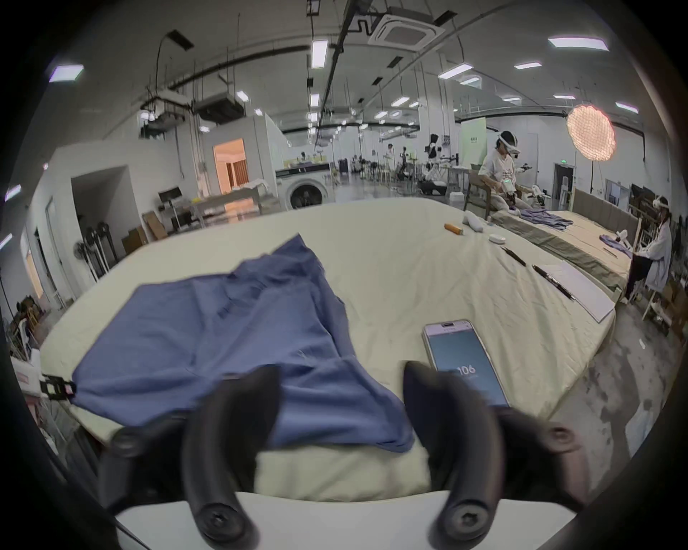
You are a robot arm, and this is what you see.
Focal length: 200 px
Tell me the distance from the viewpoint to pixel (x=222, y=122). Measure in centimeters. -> 463.6 centimeters.
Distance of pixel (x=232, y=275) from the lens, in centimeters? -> It's 38.9 centimeters away.
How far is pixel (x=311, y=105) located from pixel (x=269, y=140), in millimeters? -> approx 2340 millimeters
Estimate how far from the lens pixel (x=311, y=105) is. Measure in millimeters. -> Somewhere near 5874 millimeters.
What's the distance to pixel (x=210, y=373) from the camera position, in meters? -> Close to 0.203 meters.
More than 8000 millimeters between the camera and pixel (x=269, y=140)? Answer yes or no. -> No
